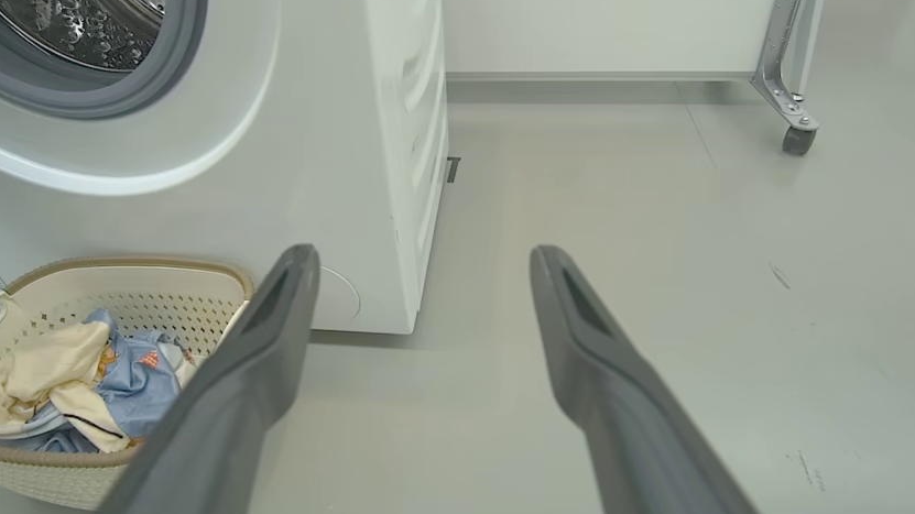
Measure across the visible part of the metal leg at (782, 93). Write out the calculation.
Physical size ≈ 24.8 cm
Edges: (771, 13), (791, 154)
Apparent size = √((791 − 771)² + (154 − 13)²) = 142 px
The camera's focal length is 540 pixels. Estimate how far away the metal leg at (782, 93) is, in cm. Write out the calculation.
Distance from the camera = focal length × physical size / apparent size = 540 × 24.8 / 142 = 94.3 cm
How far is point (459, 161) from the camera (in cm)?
95.6
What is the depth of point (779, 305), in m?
0.636
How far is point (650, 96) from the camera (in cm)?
109.4
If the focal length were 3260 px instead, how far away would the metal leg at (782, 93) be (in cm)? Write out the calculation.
Distance from the camera = focal length × physical size / apparent size = 3260 × 24.8 / 142 = 569.4 cm
